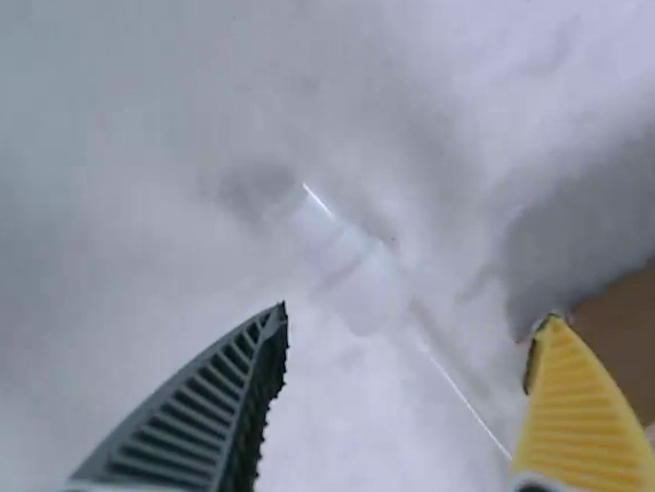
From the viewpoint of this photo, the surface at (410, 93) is 5.4 in away.
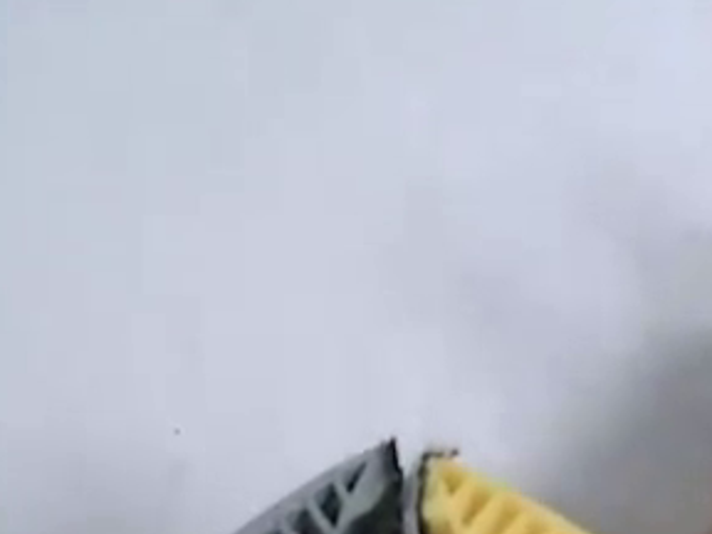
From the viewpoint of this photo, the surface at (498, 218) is 10.9 in away.
